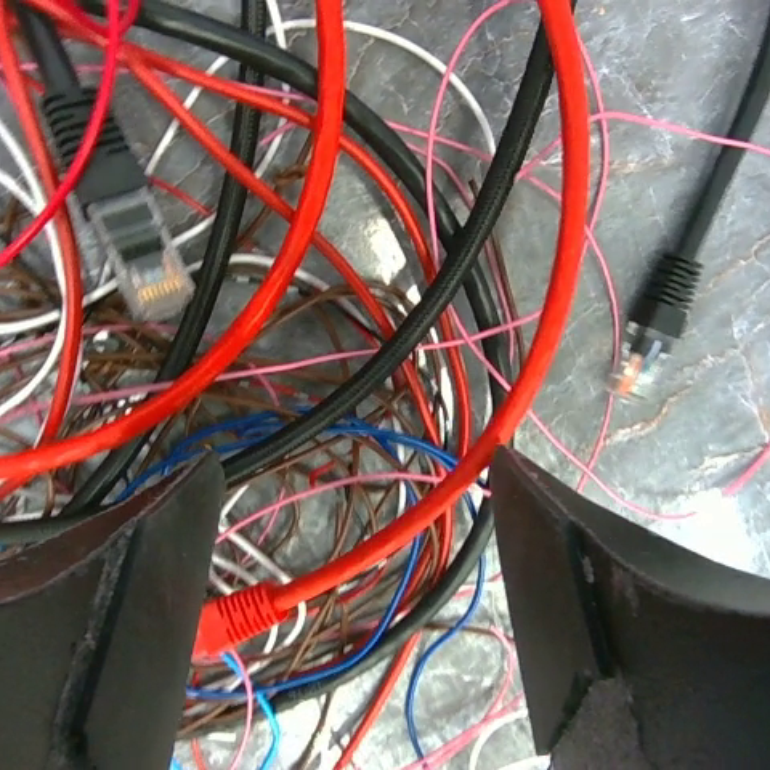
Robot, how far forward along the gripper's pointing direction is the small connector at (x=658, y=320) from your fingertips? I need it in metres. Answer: 0.049m
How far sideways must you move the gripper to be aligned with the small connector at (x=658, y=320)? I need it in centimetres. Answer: 8.7cm to the right
